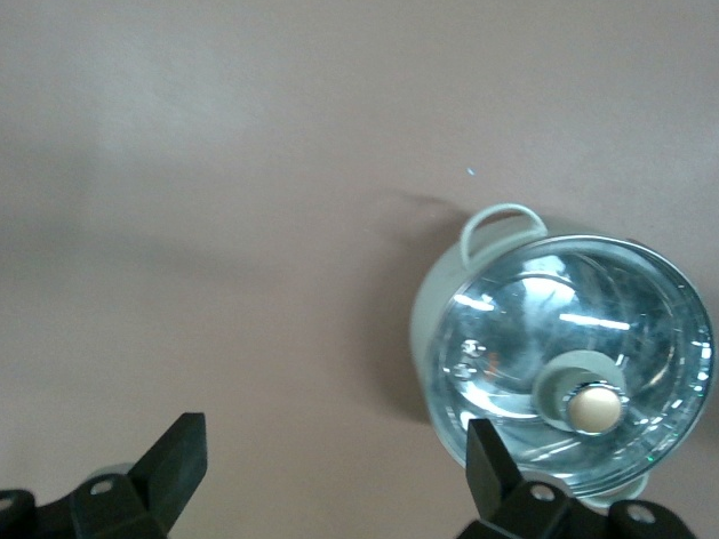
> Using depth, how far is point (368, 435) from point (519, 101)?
41.4cm
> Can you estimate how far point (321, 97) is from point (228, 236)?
18.1cm
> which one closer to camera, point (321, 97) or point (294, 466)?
point (321, 97)
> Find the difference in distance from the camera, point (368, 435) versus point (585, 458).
13.6cm
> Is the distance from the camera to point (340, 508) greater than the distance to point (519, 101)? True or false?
true
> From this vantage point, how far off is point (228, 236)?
49.5cm
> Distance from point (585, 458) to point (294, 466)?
33.5cm
